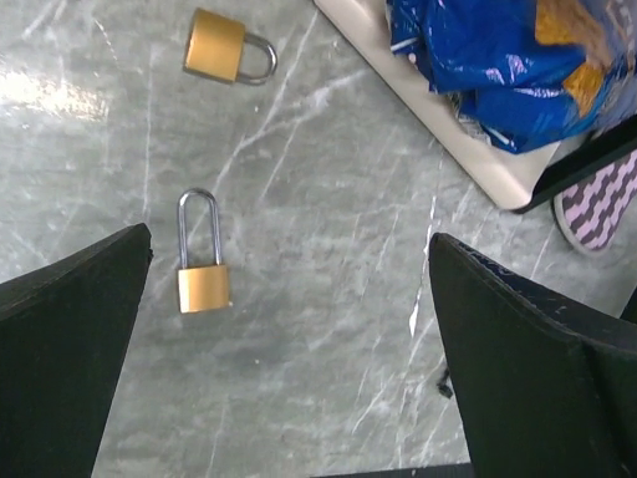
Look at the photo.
Horizontal direction for moving the long-shackle padlock to the blue snack bag at (521, 24)? (left/right) -> right
Measured from the long-shackle padlock, is the blue snack bag at (521, 24) up or down in the camera frame? -> up
